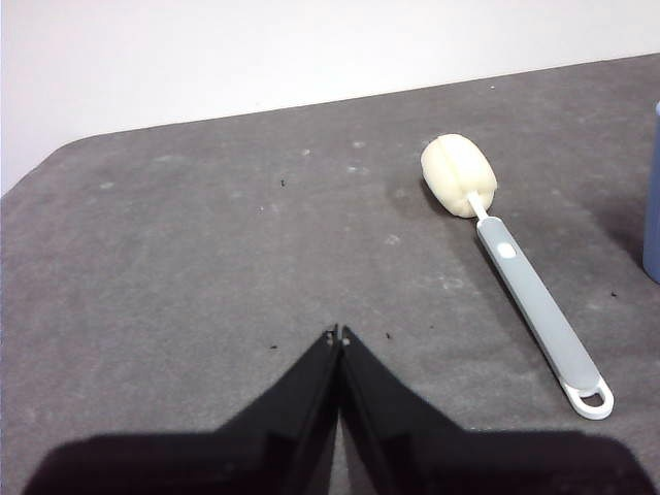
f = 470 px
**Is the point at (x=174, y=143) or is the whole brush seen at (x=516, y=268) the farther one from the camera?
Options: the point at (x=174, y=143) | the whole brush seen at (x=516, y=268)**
the point at (x=174, y=143)

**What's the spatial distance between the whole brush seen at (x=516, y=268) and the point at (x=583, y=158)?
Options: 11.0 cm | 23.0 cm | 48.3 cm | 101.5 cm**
23.0 cm

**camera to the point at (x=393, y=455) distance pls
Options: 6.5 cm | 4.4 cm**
6.5 cm

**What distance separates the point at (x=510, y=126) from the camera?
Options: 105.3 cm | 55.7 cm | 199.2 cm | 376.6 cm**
55.7 cm

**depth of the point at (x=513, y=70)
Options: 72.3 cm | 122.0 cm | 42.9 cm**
72.3 cm

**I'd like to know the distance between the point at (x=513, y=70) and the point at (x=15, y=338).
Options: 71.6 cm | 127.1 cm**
71.6 cm

